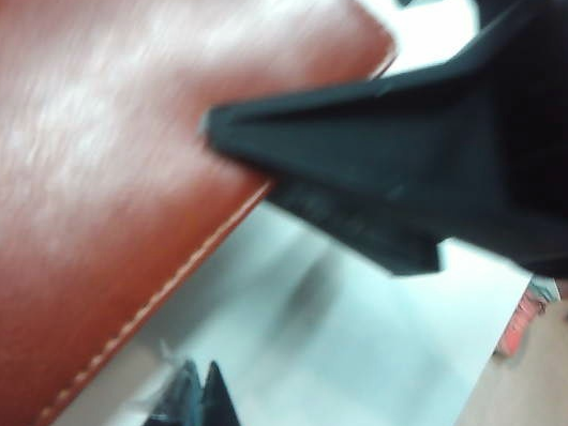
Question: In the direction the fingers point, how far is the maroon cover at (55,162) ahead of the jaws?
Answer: roughly 33 mm

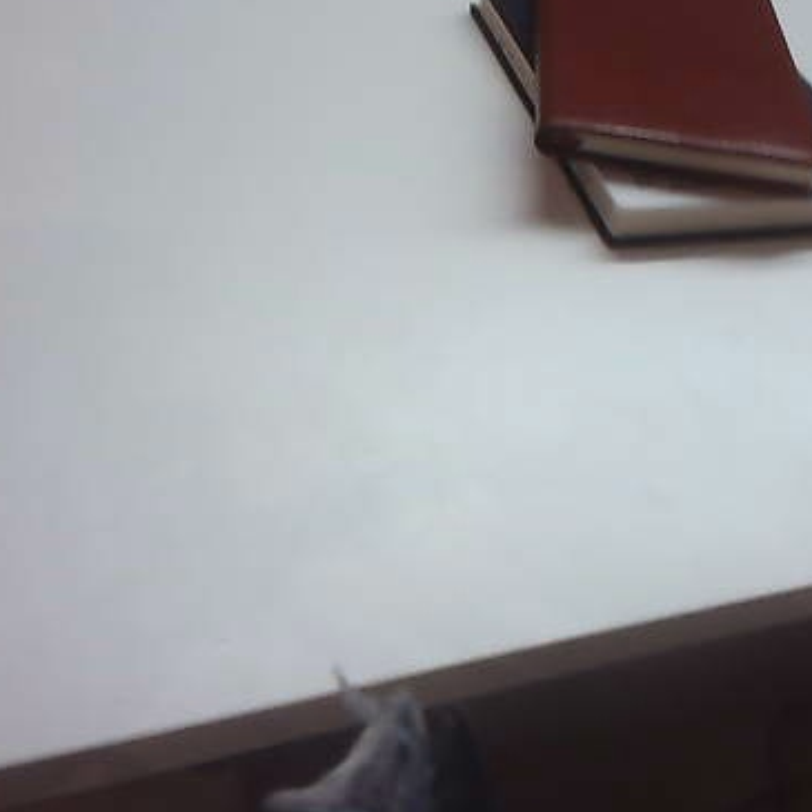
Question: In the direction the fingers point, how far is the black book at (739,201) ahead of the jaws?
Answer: roughly 411 mm

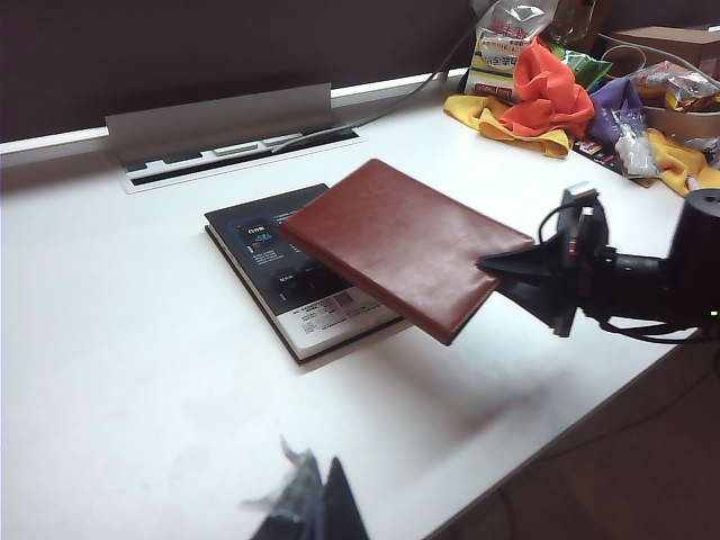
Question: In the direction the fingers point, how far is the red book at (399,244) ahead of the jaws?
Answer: roughly 404 mm

